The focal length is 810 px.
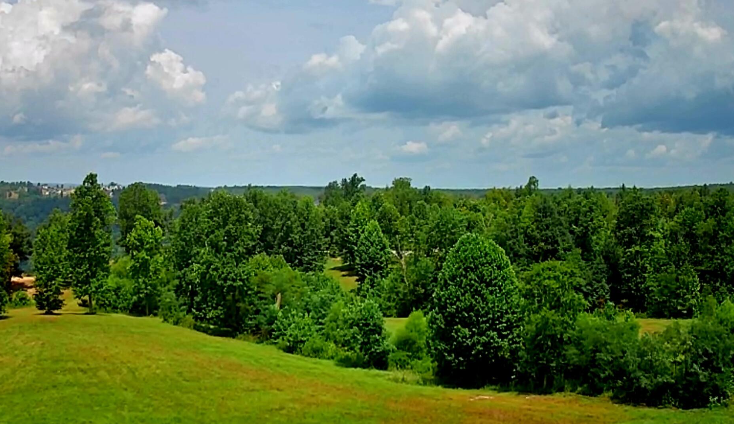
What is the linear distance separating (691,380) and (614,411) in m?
5.75

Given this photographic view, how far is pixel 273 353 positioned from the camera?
236ft

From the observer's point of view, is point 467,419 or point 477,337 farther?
point 477,337

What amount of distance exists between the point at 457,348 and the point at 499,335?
130 inches

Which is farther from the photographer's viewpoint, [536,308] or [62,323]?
[62,323]

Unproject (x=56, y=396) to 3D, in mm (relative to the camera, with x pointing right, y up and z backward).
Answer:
(-19537, -11570, -51316)

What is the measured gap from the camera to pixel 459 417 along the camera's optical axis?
5185 centimetres

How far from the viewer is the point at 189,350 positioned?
67768mm

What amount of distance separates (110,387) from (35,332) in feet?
57.4

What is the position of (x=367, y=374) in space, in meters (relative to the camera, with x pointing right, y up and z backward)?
(-0.04, -12.78, -65.19)

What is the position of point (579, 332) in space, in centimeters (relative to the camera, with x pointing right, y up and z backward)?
(1520, -861, -5984)

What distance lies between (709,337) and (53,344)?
47481 mm

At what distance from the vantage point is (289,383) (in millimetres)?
59513

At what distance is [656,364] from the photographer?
5658 cm

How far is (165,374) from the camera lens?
5829 cm

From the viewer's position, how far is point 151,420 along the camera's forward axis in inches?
1898

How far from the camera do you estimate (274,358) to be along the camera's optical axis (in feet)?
225

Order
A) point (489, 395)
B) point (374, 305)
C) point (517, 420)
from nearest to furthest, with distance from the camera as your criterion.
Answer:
1. point (517, 420)
2. point (489, 395)
3. point (374, 305)

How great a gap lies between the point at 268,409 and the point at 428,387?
584 inches

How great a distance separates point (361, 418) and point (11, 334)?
33275 mm

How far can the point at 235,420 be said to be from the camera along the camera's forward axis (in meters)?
49.1

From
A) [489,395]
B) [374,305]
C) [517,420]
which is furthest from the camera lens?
[374,305]
